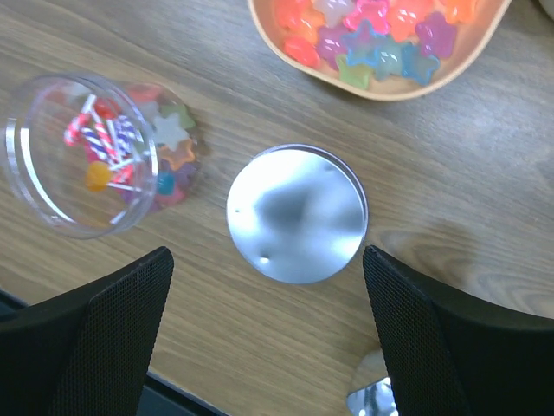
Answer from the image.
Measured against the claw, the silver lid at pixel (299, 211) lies right.
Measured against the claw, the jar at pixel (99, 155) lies left.
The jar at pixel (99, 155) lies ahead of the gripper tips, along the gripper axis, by 73 mm.
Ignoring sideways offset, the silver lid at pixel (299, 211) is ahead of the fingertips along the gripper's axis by 46 mm.
